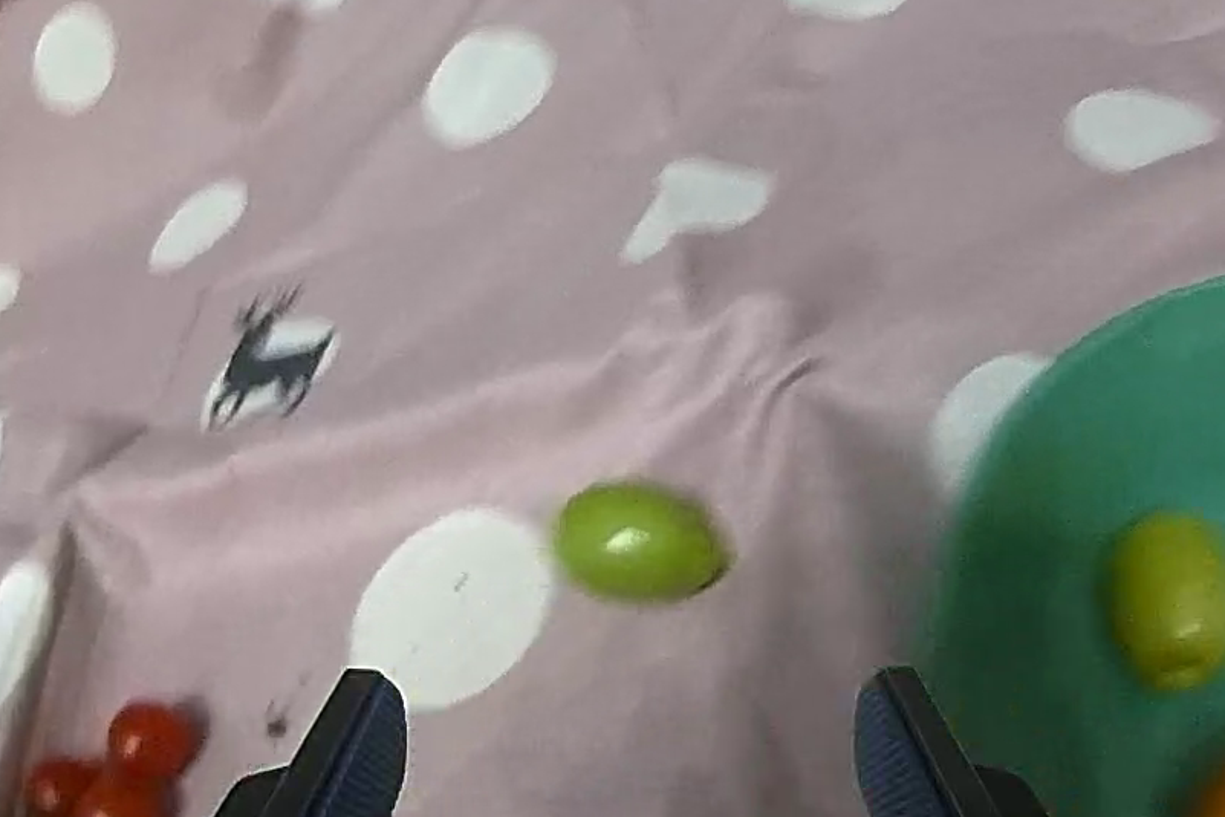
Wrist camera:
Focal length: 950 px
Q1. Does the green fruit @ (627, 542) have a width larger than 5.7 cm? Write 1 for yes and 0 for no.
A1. 0

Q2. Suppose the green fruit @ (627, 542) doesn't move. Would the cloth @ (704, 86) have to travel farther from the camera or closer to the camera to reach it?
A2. closer

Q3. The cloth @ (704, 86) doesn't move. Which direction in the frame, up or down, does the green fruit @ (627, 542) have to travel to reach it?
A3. up

